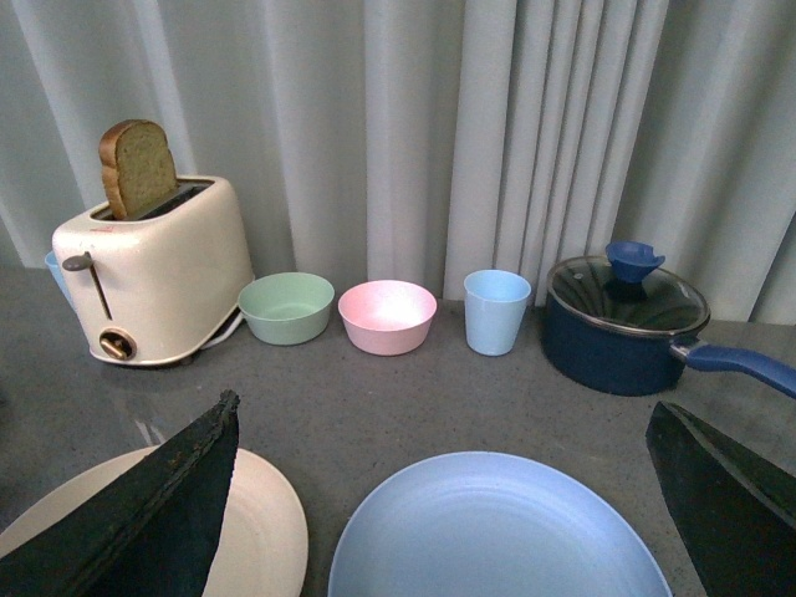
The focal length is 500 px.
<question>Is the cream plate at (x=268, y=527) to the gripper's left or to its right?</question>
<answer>left</answer>
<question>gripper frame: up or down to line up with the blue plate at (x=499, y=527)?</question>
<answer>down</answer>
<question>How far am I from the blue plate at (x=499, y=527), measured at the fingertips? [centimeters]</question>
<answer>32.7 centimeters</answer>
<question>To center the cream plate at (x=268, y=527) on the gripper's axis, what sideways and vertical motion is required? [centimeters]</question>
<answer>10.5 centimeters left, 25.8 centimeters down</answer>
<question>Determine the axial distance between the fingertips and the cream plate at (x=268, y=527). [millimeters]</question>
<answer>158 millimeters</answer>
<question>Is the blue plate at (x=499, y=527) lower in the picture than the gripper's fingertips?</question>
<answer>yes</answer>
